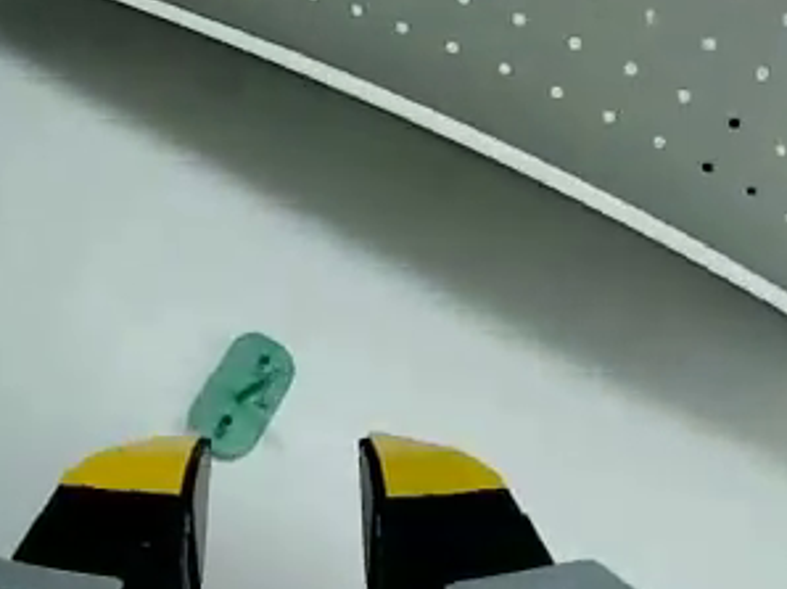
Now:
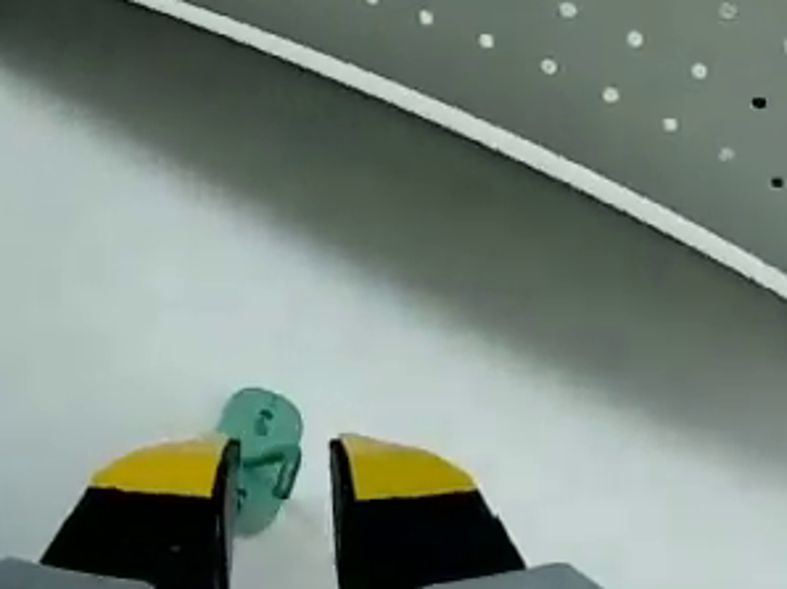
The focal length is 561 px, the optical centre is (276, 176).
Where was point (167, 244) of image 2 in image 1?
[175, 212]
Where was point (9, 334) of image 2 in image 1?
[30, 284]
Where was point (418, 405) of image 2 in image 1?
[391, 348]
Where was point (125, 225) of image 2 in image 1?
[137, 196]
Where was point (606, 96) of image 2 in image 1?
[552, 93]
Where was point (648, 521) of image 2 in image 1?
[602, 460]
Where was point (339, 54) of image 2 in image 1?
[327, 61]
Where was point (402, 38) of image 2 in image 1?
[382, 46]
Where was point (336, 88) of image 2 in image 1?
[324, 91]
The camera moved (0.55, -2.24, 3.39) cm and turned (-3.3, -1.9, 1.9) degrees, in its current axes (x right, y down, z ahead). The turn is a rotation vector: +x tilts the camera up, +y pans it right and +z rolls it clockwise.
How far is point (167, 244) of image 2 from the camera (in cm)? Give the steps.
In image 1: (175, 212)
Lens distortion: small
Without the rotation = (175, 212) rotated by (3.3, 1.9, -1.9) degrees = (195, 183)
Shift in y = 183 − 244 = -61 px
Pixels from centre = 183 − 176 = 7 px
Depth = (focal length × move down − pixels from centre × move ahead) / shift = (561 × (-2.24) − 7 × 3.39) / (-61) = (-1256.64 − 23.73) / (-61) = -1280.37 / (-61) = 21.0 cm
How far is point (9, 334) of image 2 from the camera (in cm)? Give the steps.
In image 1: (30, 284)
Lens distortion: too large to triangulate
Depth ≈ 18.2 cm
